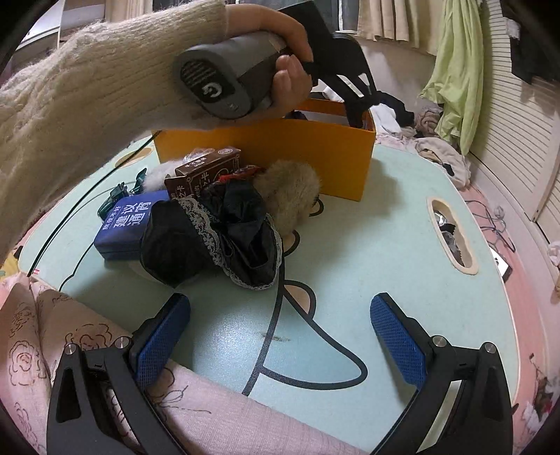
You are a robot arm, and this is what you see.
From the viewpoint of this photo, the spot at (293, 369) is 3.7 inches away.
Seen from the camera, the spot at (321, 211) lies at a depth of 7.2 inches.
The camera's distance to the spot at (121, 318) comes out to 4.2 inches.
As for the spot at (116, 313) and the spot at (328, 200), the farther away is the spot at (328, 200).
From the spot at (121, 318) to the spot at (321, 211) it is 6.9 inches.
A straight line from the spot at (380, 336) to the spot at (116, 313) would be 6.6 inches long.
